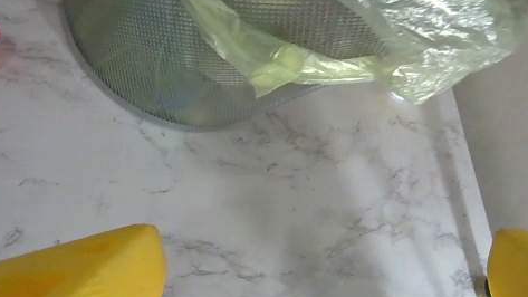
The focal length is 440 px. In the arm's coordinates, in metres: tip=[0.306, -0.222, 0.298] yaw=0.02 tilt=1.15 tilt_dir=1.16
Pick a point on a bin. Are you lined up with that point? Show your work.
Bin: at (146, 37)
Where the gripper would land if it went straight down: (31, 295)
Offset right in the picture: about 0.005 m
Offset up in the picture: about 0.156 m
Picture right, in the arm's axes = (cos(yaw), sin(yaw)) = (cos(0.02), sin(0.02)) = (1.000, 0.020)
Picture up, in the arm's axes = (-sin(yaw), cos(yaw)) = (-0.020, 1.000)
Move = offset right * picture right + offset up * picture up = 0.005 * (1.000, 0.020) + 0.156 * (-0.020, 1.000) = (0.002, 0.156) m
Target = tip + move = (0.306, -0.222) + (0.002, 0.156) = (0.308, -0.066) m
Distance to move = sqrt(0.002^2 + 0.156^2) = 0.156 m
Lined up (within 0.02 m)? 0.156 >= 0.02, so no
